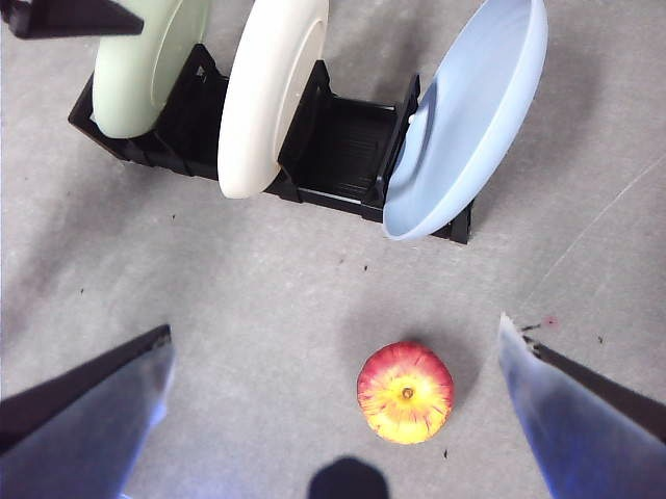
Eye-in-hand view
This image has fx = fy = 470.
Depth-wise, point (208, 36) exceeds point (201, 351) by 5.2 inches.
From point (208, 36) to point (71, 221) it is 10.6 inches.
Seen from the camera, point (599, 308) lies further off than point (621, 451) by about 12.4 inches.
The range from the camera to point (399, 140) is 16.6 inches.
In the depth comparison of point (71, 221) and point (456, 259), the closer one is point (456, 259).
